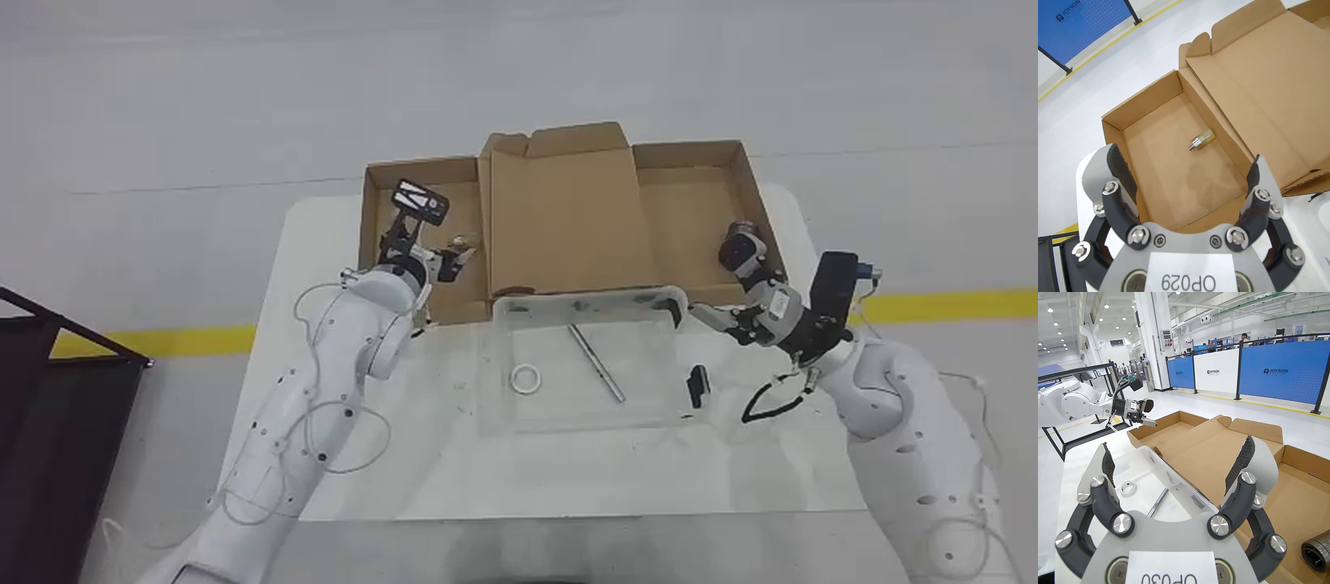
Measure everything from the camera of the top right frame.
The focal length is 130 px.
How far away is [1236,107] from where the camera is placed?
226 millimetres

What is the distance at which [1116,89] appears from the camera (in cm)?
160.0

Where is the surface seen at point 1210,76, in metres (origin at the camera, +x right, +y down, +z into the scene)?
(0.052, -0.140, 0.266)

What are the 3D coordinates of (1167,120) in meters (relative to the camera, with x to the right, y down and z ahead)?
(-0.042, -0.065, 0.337)

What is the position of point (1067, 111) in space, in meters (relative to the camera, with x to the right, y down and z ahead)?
(-1.614, -0.476, 1.775)

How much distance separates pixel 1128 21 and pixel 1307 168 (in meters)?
2.96

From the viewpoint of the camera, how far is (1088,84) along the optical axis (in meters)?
1.83

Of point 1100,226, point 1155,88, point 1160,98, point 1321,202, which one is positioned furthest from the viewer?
point 1160,98

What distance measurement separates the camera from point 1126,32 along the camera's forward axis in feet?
6.61

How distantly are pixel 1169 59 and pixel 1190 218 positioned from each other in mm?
1687

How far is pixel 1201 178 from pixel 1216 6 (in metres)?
2.32

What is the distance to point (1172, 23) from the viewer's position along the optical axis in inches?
68.13

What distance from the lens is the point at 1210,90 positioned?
0.25 meters

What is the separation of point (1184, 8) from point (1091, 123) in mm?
2035

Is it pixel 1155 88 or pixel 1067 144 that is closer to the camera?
pixel 1155 88

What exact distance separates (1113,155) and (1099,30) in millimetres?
2899

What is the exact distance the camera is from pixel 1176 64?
143.2 cm

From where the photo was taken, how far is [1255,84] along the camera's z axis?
24.5 centimetres

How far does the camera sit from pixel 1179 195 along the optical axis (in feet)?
0.86

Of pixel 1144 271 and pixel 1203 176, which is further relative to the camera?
pixel 1203 176

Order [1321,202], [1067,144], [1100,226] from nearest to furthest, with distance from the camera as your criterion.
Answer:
1. [1100,226]
2. [1321,202]
3. [1067,144]

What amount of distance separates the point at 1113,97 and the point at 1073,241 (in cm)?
146.6

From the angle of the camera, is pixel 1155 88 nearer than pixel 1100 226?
No
